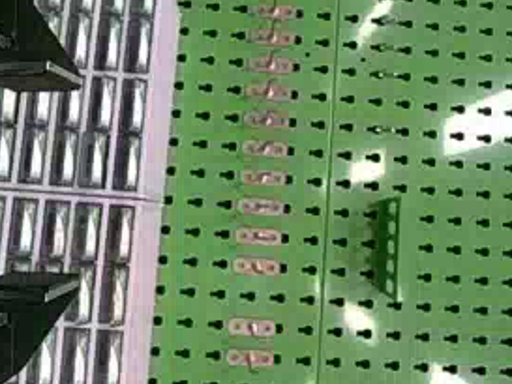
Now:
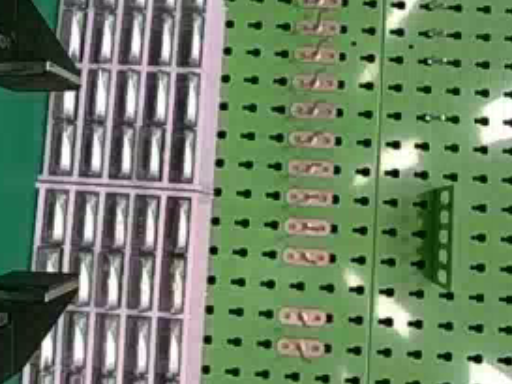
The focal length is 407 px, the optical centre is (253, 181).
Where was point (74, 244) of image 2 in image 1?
[10, 253]
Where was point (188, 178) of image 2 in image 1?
[132, 186]
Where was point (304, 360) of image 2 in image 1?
[253, 371]
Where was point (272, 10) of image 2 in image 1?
[228, 18]
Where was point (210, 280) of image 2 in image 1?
[159, 290]
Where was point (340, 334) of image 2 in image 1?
[289, 344]
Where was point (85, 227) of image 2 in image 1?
[22, 235]
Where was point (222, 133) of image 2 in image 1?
[174, 141]
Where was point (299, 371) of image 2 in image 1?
[247, 383]
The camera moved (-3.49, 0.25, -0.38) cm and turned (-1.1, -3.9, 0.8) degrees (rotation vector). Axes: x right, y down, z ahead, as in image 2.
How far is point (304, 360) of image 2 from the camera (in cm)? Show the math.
Same point in image 1: (253, 371)
Lens distortion: small
Corrected for the turn = (253, 371) rotated by (1.1, 3.9, -0.8) degrees = (283, 362)
Shift in x = 283 - 304 = -21 px
Pixels from centre = 283 - 253 = 30 px
Depth = (focal length · move right - pixels from centre · move ahead) / shift = (407 · (-3.49) - 30 · (-0.38)) / (-21) = (-1420.43 - (-11.4)) / (-21) = -1409.03 / (-21) = 67.1 cm
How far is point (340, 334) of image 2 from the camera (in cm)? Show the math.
Same point in image 1: (289, 344)
Lens distortion: small
Corrected for the turn = (289, 344) rotated by (1.1, 3.9, -0.8) degrees = (319, 336)
Shift in x = 319 - 340 = -21 px
Pixels from centre = 319 - 253 = 66 px
Depth = (focal length · move right - pixels from centre · move ahead) / shift = (407 · (-3.49) - 66 · (-0.38)) / (-21) = (-1420.43 - (-25.08)) / (-21) = -1395.35 / (-21) = 66.4 cm
